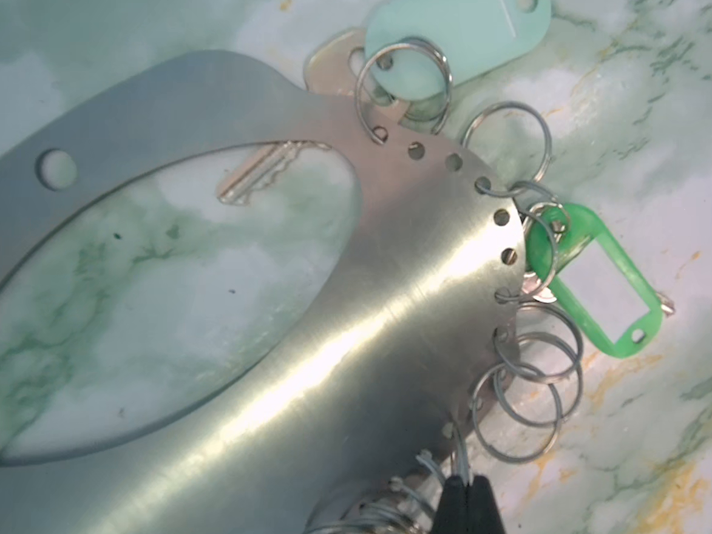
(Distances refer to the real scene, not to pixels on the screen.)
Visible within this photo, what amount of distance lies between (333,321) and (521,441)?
6.4cm

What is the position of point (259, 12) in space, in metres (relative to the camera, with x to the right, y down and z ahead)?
(-0.021, -0.057, 0.106)

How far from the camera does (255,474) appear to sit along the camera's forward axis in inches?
4.65

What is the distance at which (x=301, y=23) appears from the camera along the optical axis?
0.344 feet

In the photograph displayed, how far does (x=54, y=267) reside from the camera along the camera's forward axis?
0.121 meters

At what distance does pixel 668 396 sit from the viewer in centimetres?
10.4

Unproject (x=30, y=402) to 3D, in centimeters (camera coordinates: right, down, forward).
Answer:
(-7.7, 3.2, 12.7)

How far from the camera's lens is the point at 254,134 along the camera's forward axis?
4.30 inches

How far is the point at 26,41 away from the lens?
0.114 metres

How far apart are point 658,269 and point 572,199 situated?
0.108ft

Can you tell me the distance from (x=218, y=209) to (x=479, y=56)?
75 millimetres

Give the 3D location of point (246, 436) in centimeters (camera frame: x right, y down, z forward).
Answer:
(-2.6, 4.1, 11.7)

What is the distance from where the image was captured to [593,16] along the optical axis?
9.4 centimetres

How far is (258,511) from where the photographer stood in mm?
119

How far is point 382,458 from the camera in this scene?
0.113 meters

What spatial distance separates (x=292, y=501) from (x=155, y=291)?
0.062 m

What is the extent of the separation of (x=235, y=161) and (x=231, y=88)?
0.016m

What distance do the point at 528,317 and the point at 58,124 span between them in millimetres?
123
